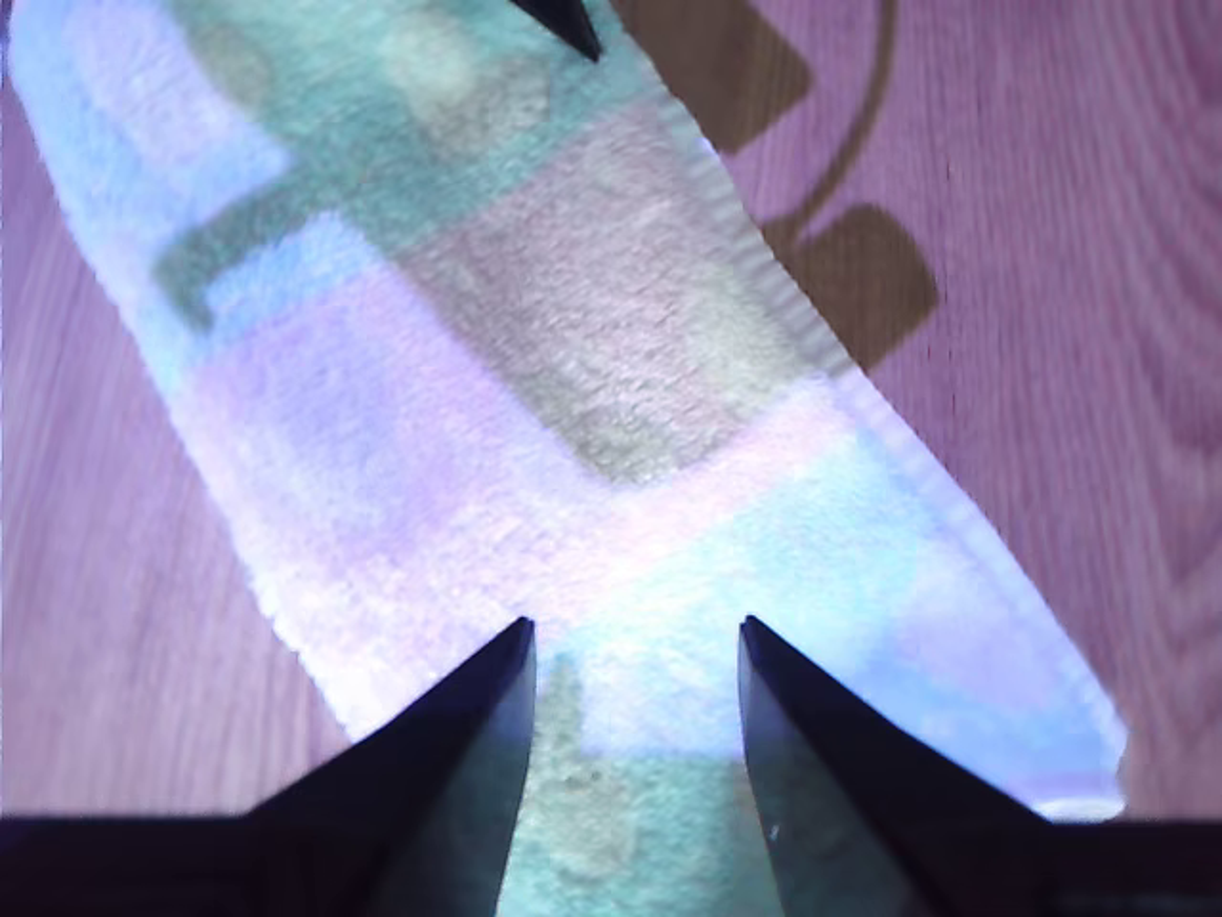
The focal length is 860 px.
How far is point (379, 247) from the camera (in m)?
0.172
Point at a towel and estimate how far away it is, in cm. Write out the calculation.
Position in the image: (573, 383)
Edges: (274, 622), (773, 255)
Size in the image = sqrt((773 - 274)^2 + (622 - 255)^2) = 619 px
Real size ≈ 12.7 cm
Depth = focal length * real size / size in the image = 860 * 12.7 / 619 = 17.6 cm
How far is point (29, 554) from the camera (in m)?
0.170
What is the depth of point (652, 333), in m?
0.172
